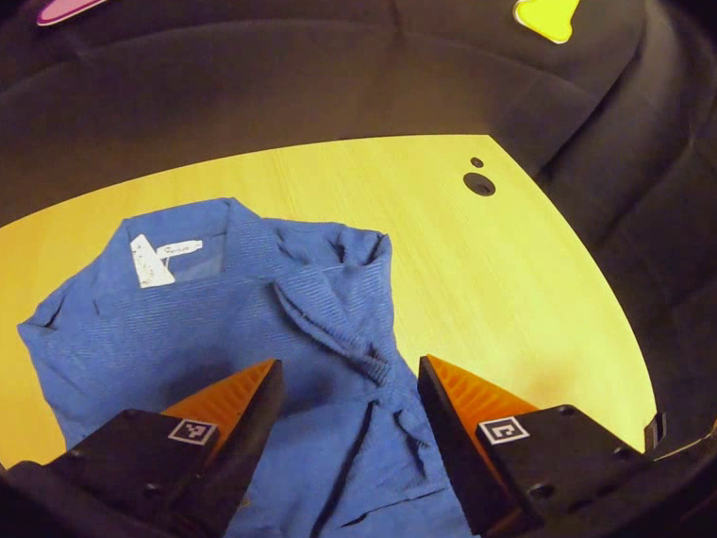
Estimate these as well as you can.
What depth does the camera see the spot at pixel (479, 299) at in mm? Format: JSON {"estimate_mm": 338}
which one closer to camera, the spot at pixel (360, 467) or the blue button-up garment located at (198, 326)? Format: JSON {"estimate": "spot at pixel (360, 467)"}
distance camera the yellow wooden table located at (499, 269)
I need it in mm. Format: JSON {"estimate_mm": 366}
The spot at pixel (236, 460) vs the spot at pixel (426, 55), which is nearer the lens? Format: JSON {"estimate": "spot at pixel (236, 460)"}
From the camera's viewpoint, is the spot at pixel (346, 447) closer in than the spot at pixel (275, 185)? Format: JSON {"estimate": true}
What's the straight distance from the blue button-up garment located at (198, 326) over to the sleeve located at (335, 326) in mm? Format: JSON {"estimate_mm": 134}
